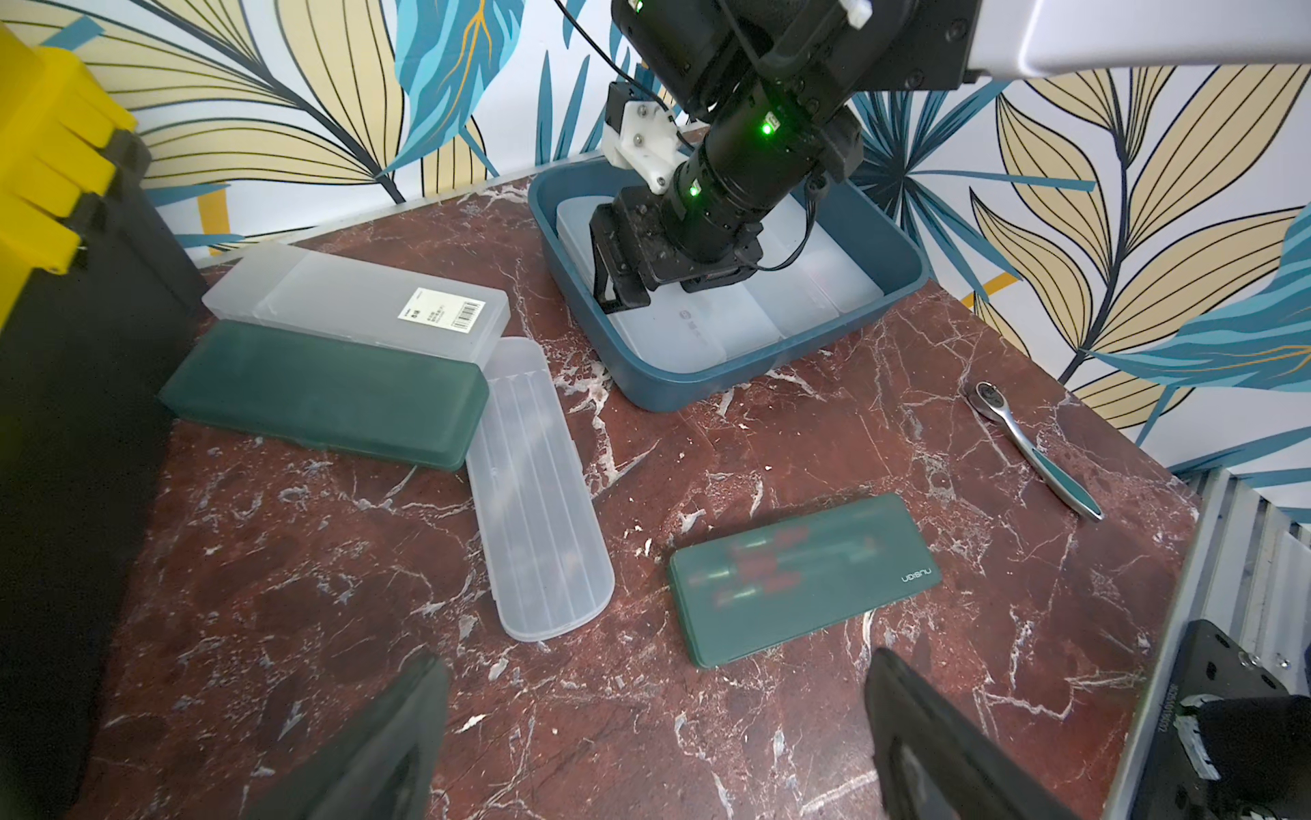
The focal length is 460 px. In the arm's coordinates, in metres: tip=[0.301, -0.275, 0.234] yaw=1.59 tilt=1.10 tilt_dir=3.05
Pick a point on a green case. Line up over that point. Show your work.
Green case: at (767, 585)
Going straight down, the gripper lands at: (575, 725)
Error right in the image ≈ 0.120 m
Error up in the image ≈ 0.075 m
Image right, in the arm's axes = (cos(yaw), sin(yaw)) = (cos(1.59), sin(1.59)) = (-0.019, 1.000)
Image up, in the arm's axes = (-sin(yaw), cos(yaw)) = (-1.000, -0.019)
Move = error right × image right + error up × image up = 0.120 × (-0.019, 1.000) + 0.075 × (-1.000, -0.019) = (-0.077, 0.119) m
Goal = tip + move = (0.301, -0.275) + (-0.077, 0.119) = (0.224, -0.156) m
Distance to move = √((-0.077)² + 0.119²) = 0.142 m
Lined up to begin with (within 0.02 m)? 0.142 ≥ 0.02, so no
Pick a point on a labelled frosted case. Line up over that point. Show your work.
Labelled frosted case: at (293, 288)
Going straight down, the gripper lands at: (575, 725)
Error right in the image ≈ -0.245 m
Error up in the image ≈ 0.264 m
Image right, in the arm's axes = (cos(yaw), sin(yaw)) = (cos(1.59), sin(1.59)) = (-0.019, 1.000)
Image up, in the arm's axes = (-sin(yaw), cos(yaw)) = (-1.000, -0.019)
Move = error right × image right + error up × image up = -0.245 × (-0.019, 1.000) + 0.264 × (-1.000, -0.019) = (-0.259, -0.250) m
Goal = tip + move = (0.301, -0.275) + (-0.259, -0.250) = (0.042, -0.525) m
Distance to move = √((-0.259)² + (-0.250)²) = 0.360 m
Lined up to begin with (within 0.02 m)? 0.360 ≥ 0.02, so no
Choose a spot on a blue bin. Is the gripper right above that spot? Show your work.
Blue bin: at (662, 391)
Going straight down, the gripper lands at: (575, 725)
Error right in the image ≈ 0.043 m
Error up in the image ≈ 0.199 m
Image right, in the arm's axes = (cos(yaw), sin(yaw)) = (cos(1.59), sin(1.59)) = (-0.019, 1.000)
Image up, in the arm's axes = (-sin(yaw), cos(yaw)) = (-1.000, -0.019)
Move = error right × image right + error up × image up = 0.043 × (-0.019, 1.000) + 0.199 × (-1.000, -0.019) = (-0.200, 0.039) m
Goal = tip + move = (0.301, -0.275) + (-0.200, 0.039) = (0.101, -0.236) m
Distance to move = √((-0.200)² + 0.039²) = 0.204 m
Lined up (within 0.02 m)? 0.204 ≥ 0.02, so no
